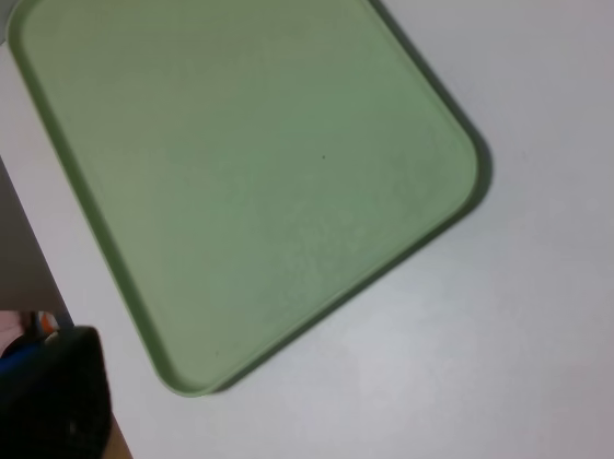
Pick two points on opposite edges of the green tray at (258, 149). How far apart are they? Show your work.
True size ≈ 27.1 cm
Opposite edges: (83, 208), (381, 12)
Size in pixels = √((381 − 83)² + (208 − 12)²) = 357 px
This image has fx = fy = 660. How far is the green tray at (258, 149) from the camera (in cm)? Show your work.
Distance from the camera = focal length × true size / size in pixels = 660 × 27.1 / 357 = 50.1 cm
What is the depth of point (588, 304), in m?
0.370
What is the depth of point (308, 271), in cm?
43.6
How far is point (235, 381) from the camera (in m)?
0.449
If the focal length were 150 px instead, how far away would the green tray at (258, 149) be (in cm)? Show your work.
Distance from the camera = focal length × true size / size in pixels = 150 × 27.1 / 357 = 11.4 cm
